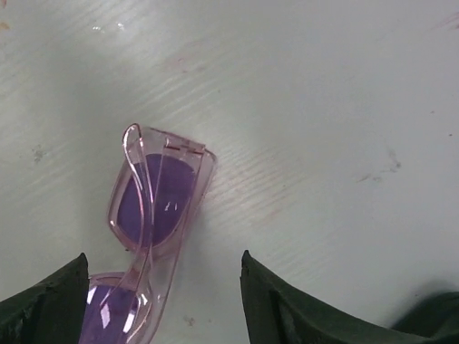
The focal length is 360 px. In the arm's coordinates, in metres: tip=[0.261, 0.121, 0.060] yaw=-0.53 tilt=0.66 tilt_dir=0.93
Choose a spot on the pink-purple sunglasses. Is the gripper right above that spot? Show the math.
Pink-purple sunglasses: at (144, 253)
Going straight down, the gripper lands at: (159, 237)
Gap right in the picture ≈ -0.008 m
Gap up in the picture ≈ -0.008 m
Picture right, in the arm's axes = (cos(yaw), sin(yaw)) = (cos(-0.53), sin(-0.53)) = (0.863, -0.506)
Picture up, in the arm's axes = (-sin(yaw), cos(yaw)) = (0.506, 0.863)
Move = gap right × picture right + gap up × picture up = -0.008 × (0.863, -0.506) + (-0.008) × (0.506, 0.863) = (-0.011, -0.003) m
New position = tip + move = (0.261, 0.121) + (-0.011, -0.003) = (0.250, 0.118) m
Distance to move = √((-0.011)² + (-0.003)²) = 0.011 m
Lined up (within 0.02 m)? 0.011 < 0.02, so yes
